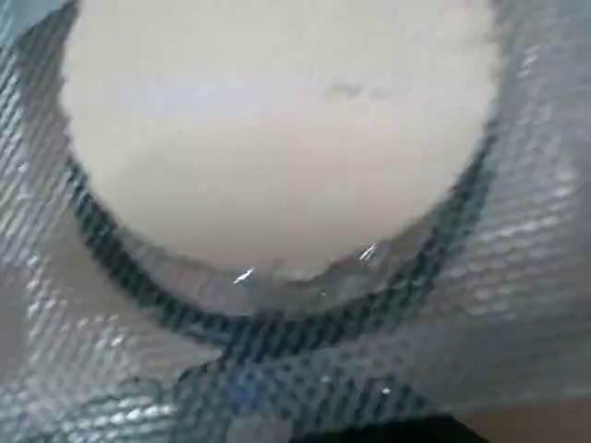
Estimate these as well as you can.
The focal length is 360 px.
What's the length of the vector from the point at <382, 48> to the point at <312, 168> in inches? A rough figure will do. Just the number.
1
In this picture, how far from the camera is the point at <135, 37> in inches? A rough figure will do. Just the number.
3
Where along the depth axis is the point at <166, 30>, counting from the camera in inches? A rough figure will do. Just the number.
3
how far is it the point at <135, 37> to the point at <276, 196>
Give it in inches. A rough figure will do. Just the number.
2
